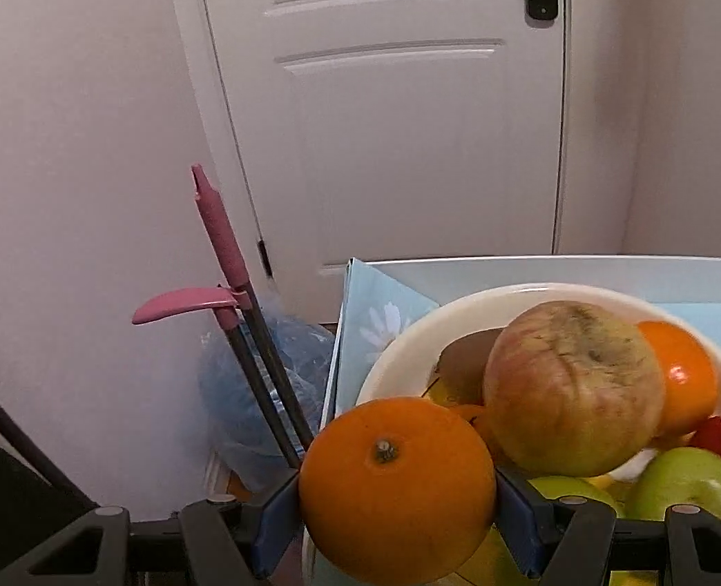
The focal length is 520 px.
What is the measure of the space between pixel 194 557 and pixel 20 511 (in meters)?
0.410

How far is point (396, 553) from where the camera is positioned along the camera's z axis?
0.113 m

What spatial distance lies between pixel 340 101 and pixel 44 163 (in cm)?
66.9

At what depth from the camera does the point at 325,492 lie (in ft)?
0.401

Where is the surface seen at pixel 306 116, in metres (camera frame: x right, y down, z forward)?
(-0.125, -0.404, 1.128)

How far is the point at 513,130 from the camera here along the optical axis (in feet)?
3.598

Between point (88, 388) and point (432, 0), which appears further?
point (432, 0)

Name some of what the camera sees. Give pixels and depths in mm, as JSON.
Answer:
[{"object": "round orange", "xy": [397, 491], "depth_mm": 116}]

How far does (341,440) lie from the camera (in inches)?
5.14

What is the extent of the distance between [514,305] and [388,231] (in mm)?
1032

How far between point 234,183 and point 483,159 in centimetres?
60.0

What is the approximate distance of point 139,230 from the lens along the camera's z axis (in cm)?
88.5

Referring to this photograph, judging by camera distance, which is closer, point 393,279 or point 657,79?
point 393,279

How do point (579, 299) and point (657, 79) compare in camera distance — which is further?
point (657, 79)

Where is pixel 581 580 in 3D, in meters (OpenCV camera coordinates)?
(0.033, 0.043, 0.064)

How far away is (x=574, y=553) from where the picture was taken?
73 millimetres

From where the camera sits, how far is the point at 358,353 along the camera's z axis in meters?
0.256

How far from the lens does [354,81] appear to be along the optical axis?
107.1cm
